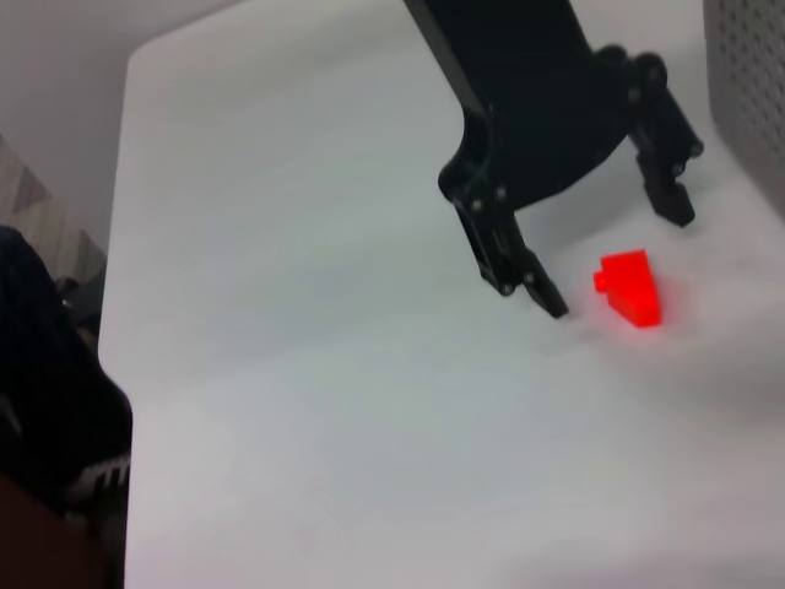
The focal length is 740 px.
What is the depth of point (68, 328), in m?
1.253
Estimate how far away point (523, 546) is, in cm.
26.7
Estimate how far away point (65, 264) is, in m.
1.894
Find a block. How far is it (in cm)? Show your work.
Pixel: (632, 288)
Edges: (619, 253), (634, 326)
Size in pixels = sqrt((634 - 619)**2 + (326 - 253)**2) = 75 px
Real size ~ 3.3 cm
Depth = focal length * real size / size in pixels = 740 * 3.3 / 75 = 32.6 cm
